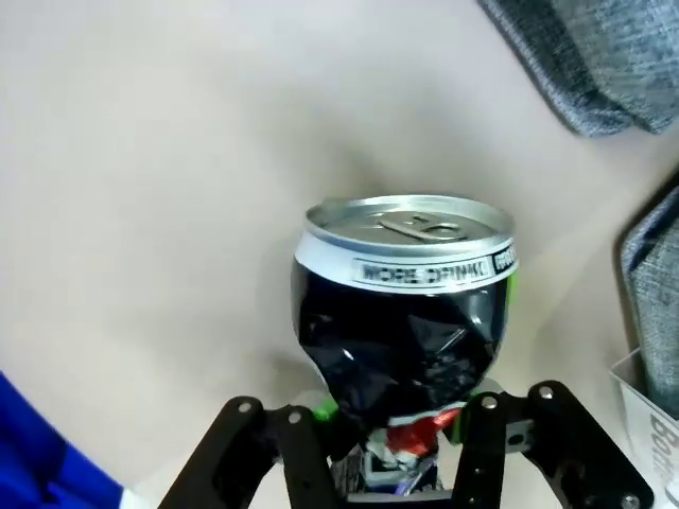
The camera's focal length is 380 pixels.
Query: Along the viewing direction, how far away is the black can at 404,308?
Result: I'd say 3.3 inches.
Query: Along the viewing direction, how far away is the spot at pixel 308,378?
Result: I'd say 6.7 inches.
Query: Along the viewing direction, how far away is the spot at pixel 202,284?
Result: I'd say 6.0 inches.
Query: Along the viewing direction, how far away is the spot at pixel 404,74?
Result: I'd say 4.6 inches.
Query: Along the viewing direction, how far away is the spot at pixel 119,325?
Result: I'd say 6.4 inches.
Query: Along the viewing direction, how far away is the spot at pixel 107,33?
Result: I'd say 4.3 inches.
